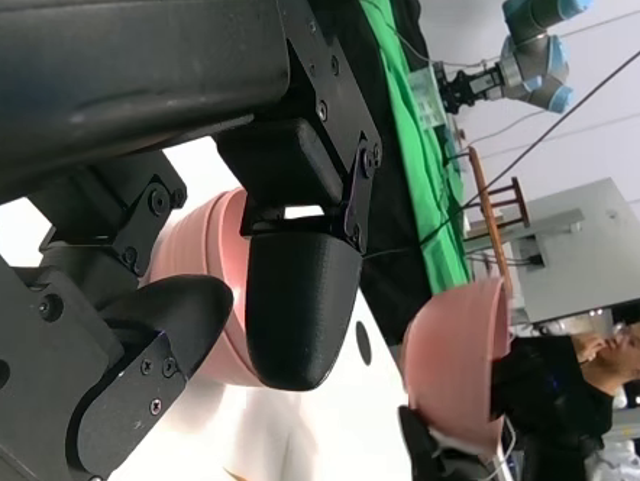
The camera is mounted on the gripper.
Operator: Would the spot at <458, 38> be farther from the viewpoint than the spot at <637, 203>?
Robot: No.
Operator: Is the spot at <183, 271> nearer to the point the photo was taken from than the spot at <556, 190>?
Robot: Yes.
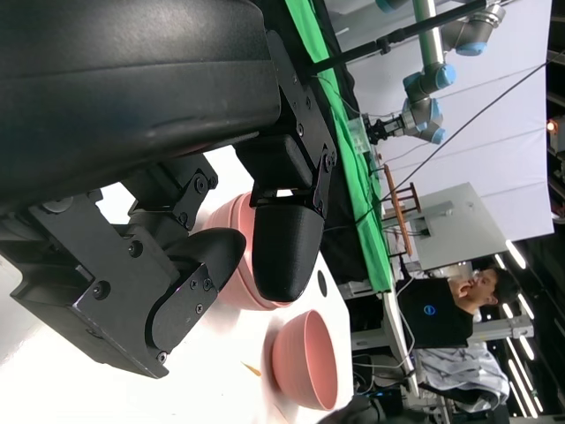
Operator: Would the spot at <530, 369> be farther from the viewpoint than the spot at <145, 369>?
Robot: Yes.
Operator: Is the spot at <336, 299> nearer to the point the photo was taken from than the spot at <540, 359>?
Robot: Yes.
